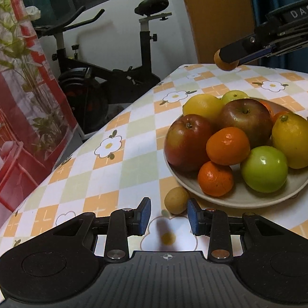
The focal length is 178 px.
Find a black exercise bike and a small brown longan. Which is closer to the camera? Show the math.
Black exercise bike: pixel (105, 71), depth: about 99.3 cm
Small brown longan: pixel (177, 200), depth: about 16.6 cm
Compare the depths: 16.6 < 99.3
Closer to the camera: small brown longan
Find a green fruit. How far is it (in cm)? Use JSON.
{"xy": [264, 169], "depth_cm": 13.8}
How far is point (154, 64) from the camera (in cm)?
123.7
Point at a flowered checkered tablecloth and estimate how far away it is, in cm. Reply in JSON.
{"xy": [115, 166], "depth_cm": 25.7}
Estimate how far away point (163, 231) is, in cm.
16.7
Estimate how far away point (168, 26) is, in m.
1.025
